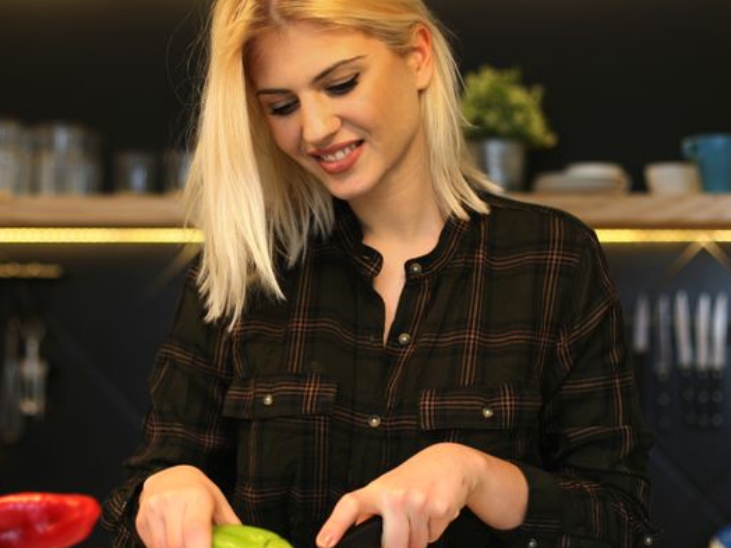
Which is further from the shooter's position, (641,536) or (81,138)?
(81,138)

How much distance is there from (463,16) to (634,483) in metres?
1.82

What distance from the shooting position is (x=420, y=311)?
177cm

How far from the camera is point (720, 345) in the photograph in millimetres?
3081

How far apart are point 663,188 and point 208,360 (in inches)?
59.0

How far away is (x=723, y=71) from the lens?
316cm

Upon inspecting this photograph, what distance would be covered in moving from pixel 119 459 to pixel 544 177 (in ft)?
4.17

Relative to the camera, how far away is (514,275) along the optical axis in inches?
69.7

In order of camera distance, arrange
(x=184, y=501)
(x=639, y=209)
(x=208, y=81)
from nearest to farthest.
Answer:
(x=184, y=501) → (x=208, y=81) → (x=639, y=209)

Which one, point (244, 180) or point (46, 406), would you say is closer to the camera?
point (244, 180)

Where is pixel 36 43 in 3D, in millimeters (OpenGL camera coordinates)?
(-845, 592, -3442)

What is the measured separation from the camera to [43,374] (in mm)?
3370

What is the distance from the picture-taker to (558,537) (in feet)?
5.21

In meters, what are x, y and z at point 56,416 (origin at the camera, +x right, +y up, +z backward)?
(-0.78, -0.36, -3.37)

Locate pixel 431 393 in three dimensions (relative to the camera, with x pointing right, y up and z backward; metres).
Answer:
(0.08, -0.15, -1.70)

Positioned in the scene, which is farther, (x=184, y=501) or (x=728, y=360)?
(x=728, y=360)

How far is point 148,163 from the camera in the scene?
3101 millimetres

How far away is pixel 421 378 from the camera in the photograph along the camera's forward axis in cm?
173

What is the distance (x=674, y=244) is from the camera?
3.15 metres

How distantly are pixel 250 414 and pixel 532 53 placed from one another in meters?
1.74

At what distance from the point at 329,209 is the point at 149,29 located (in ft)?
5.57

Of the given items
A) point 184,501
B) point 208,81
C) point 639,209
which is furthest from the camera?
point 639,209

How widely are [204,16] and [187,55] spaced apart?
108mm
